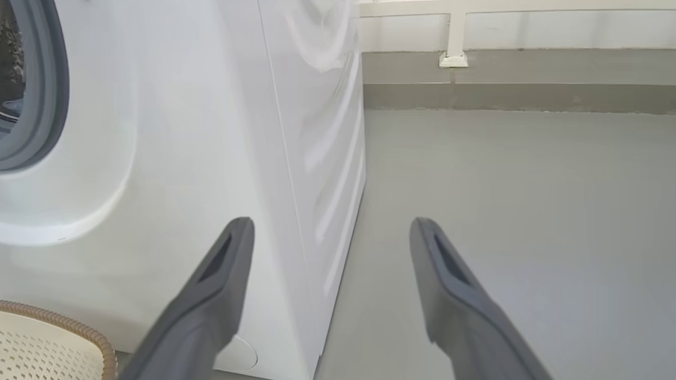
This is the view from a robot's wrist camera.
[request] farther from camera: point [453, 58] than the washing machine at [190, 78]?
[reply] yes
